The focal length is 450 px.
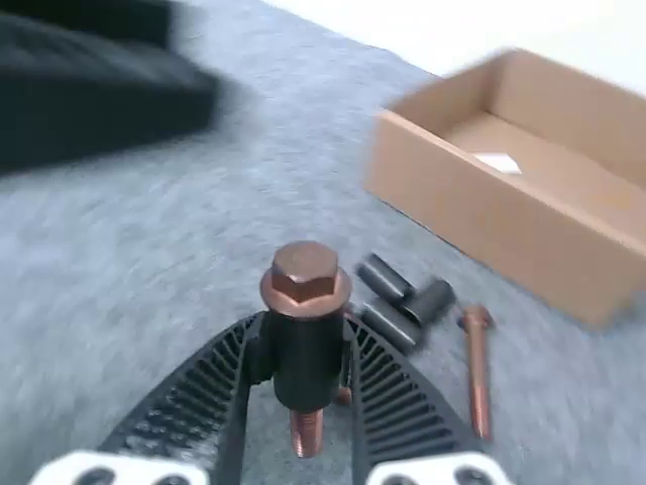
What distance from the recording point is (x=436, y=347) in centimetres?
26.1

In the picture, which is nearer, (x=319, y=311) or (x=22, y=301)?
(x=319, y=311)

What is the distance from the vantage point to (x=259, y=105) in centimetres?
41.7

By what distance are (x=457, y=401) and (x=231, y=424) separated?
7.16 inches

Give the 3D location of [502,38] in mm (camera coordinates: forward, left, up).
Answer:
(449, -166, 200)

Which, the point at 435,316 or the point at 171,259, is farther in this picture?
the point at 171,259

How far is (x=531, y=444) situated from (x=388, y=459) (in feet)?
0.606

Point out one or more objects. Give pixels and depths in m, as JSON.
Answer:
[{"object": "cardboard box", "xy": [486, 233], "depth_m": 0.290}, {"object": "sleeved bolt", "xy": [302, 359], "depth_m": 0.115}, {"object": "sleeves", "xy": [404, 298], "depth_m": 0.267}]

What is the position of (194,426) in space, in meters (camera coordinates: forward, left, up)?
(0.084, 0.025, -0.034)

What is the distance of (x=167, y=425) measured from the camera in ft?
0.271

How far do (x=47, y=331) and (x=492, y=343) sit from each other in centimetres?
24.9

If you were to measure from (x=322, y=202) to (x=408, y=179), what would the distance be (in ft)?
0.216

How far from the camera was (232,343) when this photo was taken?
0.112m

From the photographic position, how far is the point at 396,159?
0.310 meters

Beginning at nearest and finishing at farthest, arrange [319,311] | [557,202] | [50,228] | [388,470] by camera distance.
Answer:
1. [388,470]
2. [319,311]
3. [557,202]
4. [50,228]

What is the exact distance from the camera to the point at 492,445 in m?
0.226

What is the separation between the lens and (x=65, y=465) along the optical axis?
68mm

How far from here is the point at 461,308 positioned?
28.1 cm
